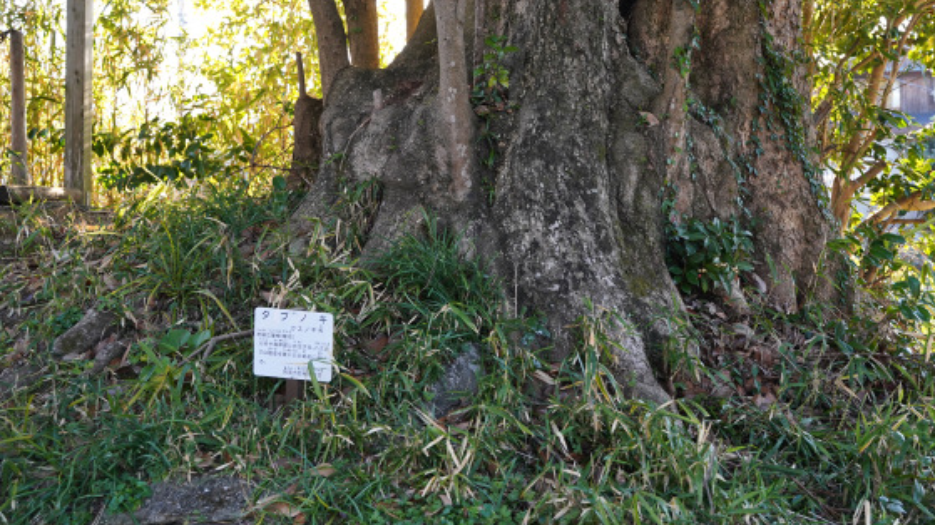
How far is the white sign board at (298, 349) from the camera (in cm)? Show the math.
Opposite edges: (253, 344), (333, 344)
True size ≈ 29.6 cm
Size in pixels = 333 - 253 = 80 px
Focal length ≈ 880 px
Distance = focal length × true size / size in pixels = 880 × 29.6 / 80 = 325.6 cm
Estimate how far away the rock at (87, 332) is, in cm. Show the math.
Opposite edges: (58, 356), (110, 311)
True size ≈ 29.8 cm
Size in pixels = √((110 - 58)² + (356 - 311)²) = 69 px
Distance = focal length × true size / size in pixels = 880 × 29.8 / 69 = 380.1 cm
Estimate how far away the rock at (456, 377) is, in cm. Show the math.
Opposite edges: (480, 355), (432, 412)
True size ≈ 29.1 cm
Size in pixels = √((480 - 432)² + (412 - 355)²) = 75 px
Distance = focal length × true size / size in pixels = 880 × 29.1 / 75 = 341.4 cm
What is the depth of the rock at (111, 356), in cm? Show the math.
Opposite edges: (87, 371), (129, 343)
True size ≈ 20.9 cm
Size in pixels = √((129 - 87)² + (371 - 343)²) = 50 px
Distance = focal length × true size / size in pixels = 880 × 20.9 / 50 = 367.8 cm
